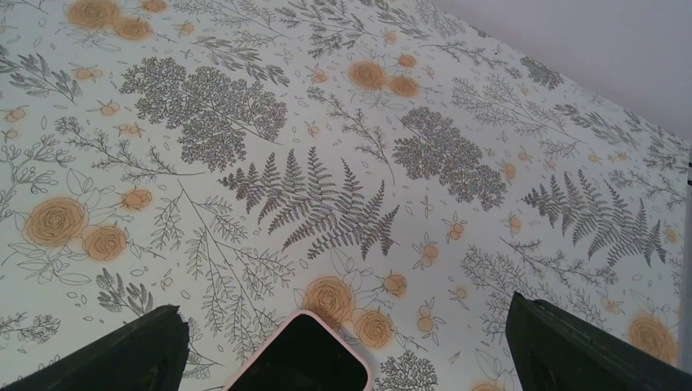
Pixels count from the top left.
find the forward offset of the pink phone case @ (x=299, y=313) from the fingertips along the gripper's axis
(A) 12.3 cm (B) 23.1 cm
A
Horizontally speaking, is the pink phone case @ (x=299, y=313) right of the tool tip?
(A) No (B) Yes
A
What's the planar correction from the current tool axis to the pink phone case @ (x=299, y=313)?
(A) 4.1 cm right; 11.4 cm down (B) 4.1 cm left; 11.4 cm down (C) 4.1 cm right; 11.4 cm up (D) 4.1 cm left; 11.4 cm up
B
